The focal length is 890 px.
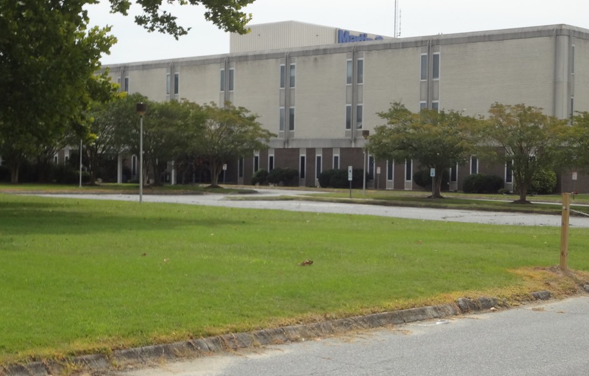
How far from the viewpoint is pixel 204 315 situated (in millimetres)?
10544

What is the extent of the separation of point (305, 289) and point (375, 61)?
60558 millimetres

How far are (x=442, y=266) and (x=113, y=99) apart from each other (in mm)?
13520

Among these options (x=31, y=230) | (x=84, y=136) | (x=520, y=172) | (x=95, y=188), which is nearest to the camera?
(x=31, y=230)

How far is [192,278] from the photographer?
13.0 m

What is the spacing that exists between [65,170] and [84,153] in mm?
3708

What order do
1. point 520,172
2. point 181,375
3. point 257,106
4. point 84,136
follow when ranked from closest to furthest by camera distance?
1. point 181,375
2. point 84,136
3. point 520,172
4. point 257,106

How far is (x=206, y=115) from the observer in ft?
207

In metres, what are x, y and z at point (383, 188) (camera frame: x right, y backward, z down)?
(7.19, -71.86, 0.00)

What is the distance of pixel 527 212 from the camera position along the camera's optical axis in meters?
41.0

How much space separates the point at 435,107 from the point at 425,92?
150 cm

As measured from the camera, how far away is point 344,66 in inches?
2889

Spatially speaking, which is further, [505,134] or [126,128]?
[126,128]

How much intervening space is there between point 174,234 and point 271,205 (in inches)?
828

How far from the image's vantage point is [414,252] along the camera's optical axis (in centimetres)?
1757

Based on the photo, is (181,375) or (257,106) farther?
(257,106)

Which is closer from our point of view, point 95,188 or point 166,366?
point 166,366

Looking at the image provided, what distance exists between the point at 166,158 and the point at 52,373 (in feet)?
182

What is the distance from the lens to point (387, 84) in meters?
71.0

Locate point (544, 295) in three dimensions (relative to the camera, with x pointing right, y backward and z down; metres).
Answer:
(4.06, -14.53, 1.76)

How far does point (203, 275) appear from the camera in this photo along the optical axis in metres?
13.3

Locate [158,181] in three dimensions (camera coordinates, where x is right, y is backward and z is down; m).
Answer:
(-9.94, -64.96, -0.47)

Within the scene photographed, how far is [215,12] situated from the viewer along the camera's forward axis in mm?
26965
